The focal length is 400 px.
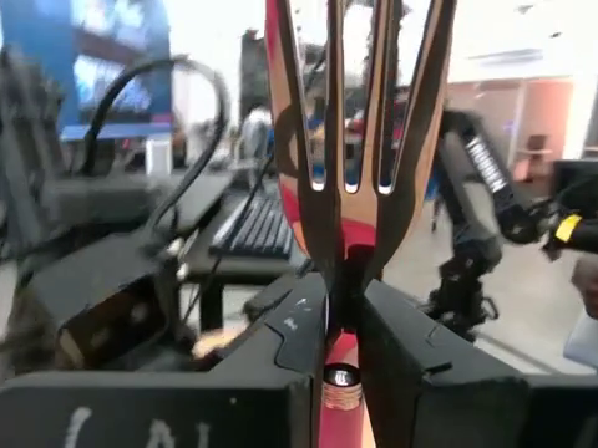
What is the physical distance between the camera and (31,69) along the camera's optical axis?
334mm

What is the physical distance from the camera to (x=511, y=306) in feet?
8.49

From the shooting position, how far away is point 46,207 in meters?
0.21

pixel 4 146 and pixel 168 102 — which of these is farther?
pixel 168 102

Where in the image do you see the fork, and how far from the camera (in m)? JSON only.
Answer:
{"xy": [359, 217], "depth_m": 0.087}

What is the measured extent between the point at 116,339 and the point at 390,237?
0.479 ft

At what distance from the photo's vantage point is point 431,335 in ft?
0.23

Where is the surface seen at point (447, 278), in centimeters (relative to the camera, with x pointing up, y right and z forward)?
(-9.0, 24.8, 67.3)

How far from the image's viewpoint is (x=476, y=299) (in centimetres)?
66.9

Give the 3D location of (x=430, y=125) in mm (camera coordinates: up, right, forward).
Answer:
(20, 26, 80)

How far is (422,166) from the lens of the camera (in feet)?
0.27

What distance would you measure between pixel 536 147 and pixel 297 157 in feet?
16.68

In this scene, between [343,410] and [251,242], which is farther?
[251,242]

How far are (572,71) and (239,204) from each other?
4.56 meters

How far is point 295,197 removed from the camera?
88mm

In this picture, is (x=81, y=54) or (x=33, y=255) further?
(x=81, y=54)

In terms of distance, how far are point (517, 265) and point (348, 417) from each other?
3679 millimetres

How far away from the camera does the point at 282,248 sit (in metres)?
0.76
